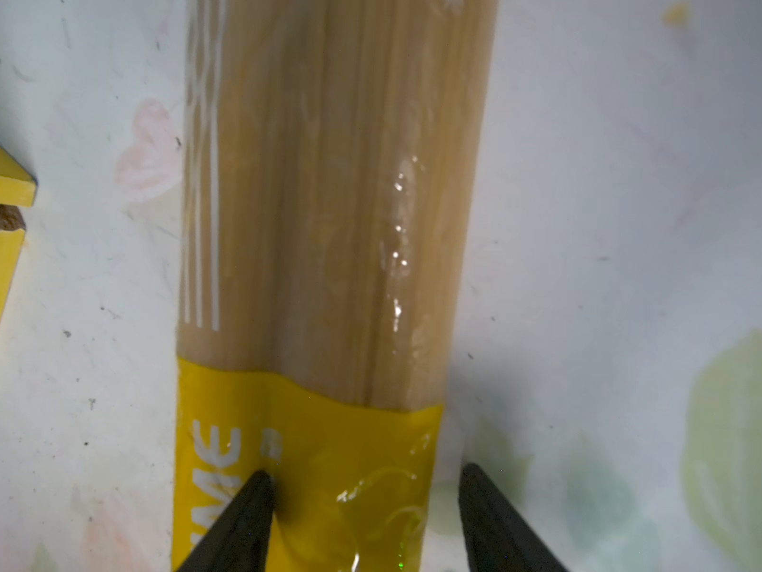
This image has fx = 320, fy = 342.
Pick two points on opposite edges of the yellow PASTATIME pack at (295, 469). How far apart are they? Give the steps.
Real size ~ 7.4 cm
Edge pixels: (176, 463), (431, 476)
Size in pixels = sqrt((431 - 176)**2 + (476 - 463)**2) = 255 px
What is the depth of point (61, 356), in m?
0.152
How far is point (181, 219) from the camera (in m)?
0.121
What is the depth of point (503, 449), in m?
0.092
